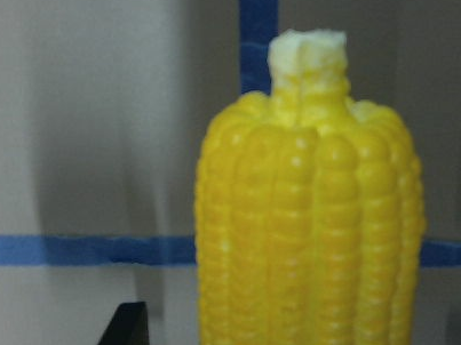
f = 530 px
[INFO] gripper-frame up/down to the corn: Up by 4.5cm
